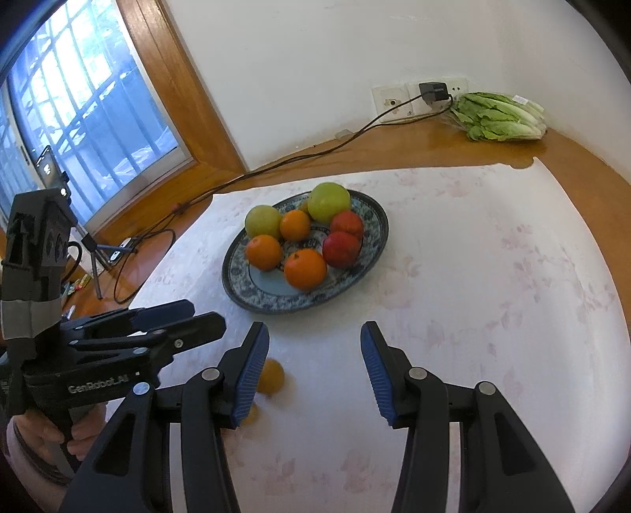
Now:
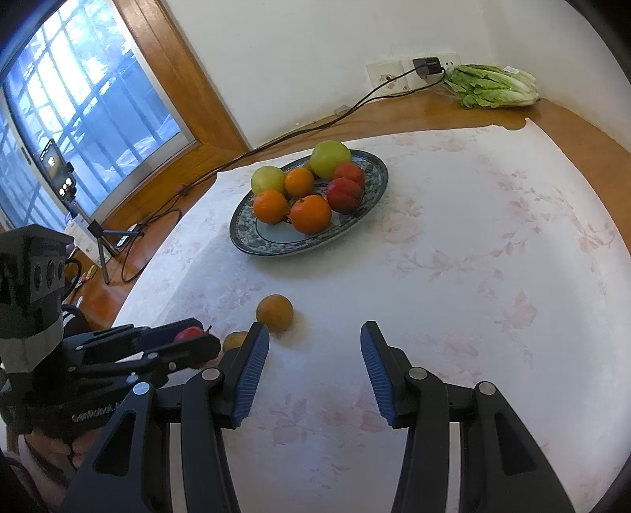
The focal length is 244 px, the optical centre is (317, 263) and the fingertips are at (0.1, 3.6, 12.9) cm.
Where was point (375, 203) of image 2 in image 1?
[372, 259]
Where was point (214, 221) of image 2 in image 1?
[207, 253]
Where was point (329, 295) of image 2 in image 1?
[321, 360]
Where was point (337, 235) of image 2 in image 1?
[331, 299]
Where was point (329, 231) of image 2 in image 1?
[323, 287]
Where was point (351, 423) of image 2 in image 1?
[336, 484]
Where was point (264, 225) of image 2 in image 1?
[257, 271]
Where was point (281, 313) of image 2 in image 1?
[272, 375]
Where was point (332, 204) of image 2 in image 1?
[327, 259]
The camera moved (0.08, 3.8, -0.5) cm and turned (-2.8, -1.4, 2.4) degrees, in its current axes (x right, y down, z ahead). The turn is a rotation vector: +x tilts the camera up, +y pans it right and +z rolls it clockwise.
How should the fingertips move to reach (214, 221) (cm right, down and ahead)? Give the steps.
Match in image 1: (207, 253)
Lens distortion: too large to triangulate
Depth: about 32.2 cm
Right of the camera: about -14.6 cm
Down from the camera: about -6.1 cm
From the fingertips = (right, down, depth) - fingertips = (-14.6, -6.1, 32.2) - (0.1, 3.6, 12.9) = (-14.7, -9.7, 19.3) cm
Would the fingertips close on that exact spot? no
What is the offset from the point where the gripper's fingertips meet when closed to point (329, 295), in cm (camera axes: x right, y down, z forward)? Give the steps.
Match in image 1: (321, 360)
Lens distortion: too large to triangulate
Depth: about 17.2 cm
Right of the camera = (x - centre x) * depth / focal length = (329 - 317) * 17.2 / 244 = 0.8 cm
Down from the camera = (y - centre y) * depth / focal length = (295 - 263) * 17.2 / 244 = 2.3 cm
From the fingertips = (right, down, depth) - fingertips = (0.8, 2.3, 17.2) - (0.1, 3.6, 12.9) = (0.7, -1.3, 4.3) cm
Would the fingertips close on that exact spot? no
